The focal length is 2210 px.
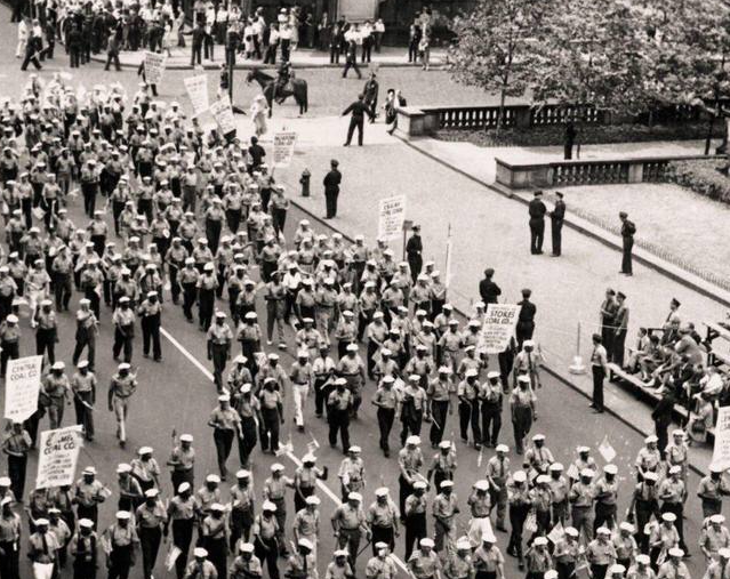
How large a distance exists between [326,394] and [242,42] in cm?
3734

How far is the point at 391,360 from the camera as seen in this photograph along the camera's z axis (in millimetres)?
36658

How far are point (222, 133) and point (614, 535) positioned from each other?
2563 centimetres

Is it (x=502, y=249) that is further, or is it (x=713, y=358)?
(x=502, y=249)

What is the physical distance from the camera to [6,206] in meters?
46.4

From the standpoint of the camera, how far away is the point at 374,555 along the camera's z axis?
94.9 ft

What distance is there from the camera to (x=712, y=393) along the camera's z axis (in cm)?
3690

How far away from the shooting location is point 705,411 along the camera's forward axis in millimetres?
36160

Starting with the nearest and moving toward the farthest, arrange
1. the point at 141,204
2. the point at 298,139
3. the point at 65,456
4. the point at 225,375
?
the point at 65,456 < the point at 225,375 < the point at 141,204 < the point at 298,139

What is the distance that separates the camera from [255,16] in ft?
237

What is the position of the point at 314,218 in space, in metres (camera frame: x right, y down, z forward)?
(-1.16, -1.64, 51.03)

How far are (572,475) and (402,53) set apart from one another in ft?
147

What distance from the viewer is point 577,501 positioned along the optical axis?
31.3m

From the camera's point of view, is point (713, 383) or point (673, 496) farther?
point (713, 383)

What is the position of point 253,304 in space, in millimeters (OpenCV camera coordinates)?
(-2075, 274, 40990)

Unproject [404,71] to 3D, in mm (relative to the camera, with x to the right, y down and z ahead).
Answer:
(1299, -7089, 71599)

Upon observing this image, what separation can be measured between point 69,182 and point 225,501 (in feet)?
67.1

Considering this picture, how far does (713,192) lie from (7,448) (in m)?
27.7

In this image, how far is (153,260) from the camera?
4131 centimetres

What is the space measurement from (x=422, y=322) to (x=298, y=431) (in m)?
3.27

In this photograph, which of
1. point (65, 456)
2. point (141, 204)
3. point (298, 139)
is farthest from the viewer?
point (298, 139)

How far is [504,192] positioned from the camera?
182 ft

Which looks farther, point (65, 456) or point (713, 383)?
point (713, 383)
